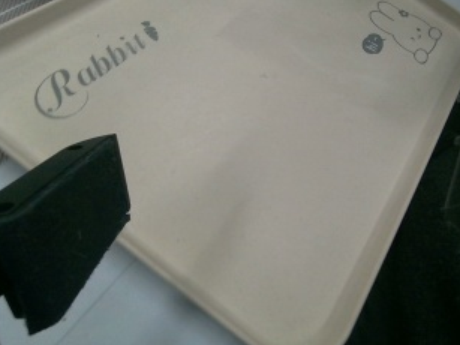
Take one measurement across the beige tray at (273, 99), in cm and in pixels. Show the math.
Actual span ≈ 27.7 cm
Edge pixels: (8, 24), (408, 202)
Apparent span = √((408 − 8)² + (202 − 24)²) = 438 px
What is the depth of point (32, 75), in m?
0.197
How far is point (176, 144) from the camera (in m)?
0.201
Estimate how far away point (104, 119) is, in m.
0.196
